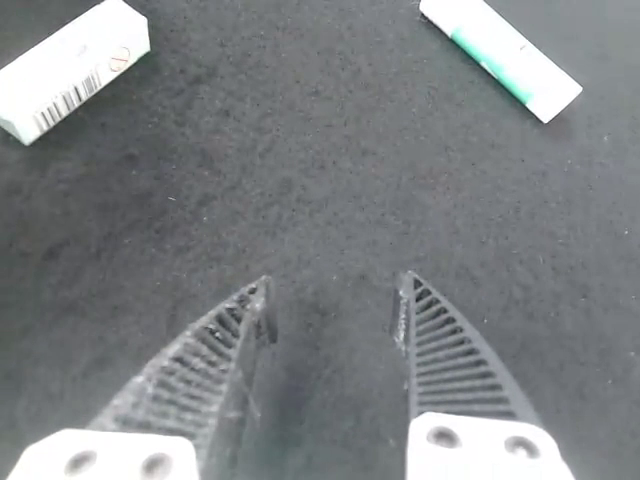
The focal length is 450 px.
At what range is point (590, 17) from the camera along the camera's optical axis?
0.809 feet

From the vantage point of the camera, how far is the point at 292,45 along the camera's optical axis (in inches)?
7.61

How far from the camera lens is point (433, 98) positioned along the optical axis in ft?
0.654

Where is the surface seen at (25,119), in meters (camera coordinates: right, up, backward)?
(-0.095, 0.038, -0.142)

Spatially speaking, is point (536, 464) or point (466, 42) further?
point (466, 42)

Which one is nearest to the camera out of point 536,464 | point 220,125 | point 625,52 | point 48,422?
point 536,464

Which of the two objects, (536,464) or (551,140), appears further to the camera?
(551,140)

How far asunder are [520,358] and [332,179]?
9.4 centimetres

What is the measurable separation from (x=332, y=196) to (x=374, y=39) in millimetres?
85

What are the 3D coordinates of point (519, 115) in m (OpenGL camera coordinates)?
(0.087, 0.057, -0.206)

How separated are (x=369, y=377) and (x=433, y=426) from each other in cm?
7.0

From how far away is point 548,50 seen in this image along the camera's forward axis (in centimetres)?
22.8

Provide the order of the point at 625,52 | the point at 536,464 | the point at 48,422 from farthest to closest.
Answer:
the point at 625,52
the point at 48,422
the point at 536,464

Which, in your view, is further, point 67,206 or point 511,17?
point 511,17

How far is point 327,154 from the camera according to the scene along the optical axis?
0.176 m

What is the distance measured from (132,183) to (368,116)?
96 millimetres

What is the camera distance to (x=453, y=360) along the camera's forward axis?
98 millimetres

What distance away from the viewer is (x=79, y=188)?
150 millimetres

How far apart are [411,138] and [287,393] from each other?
0.113m

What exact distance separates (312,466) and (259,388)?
2.8 centimetres

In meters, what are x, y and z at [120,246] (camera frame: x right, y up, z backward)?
(-0.067, -0.002, -0.146)

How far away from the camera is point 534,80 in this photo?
0.658 ft

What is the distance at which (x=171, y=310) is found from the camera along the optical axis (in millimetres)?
142
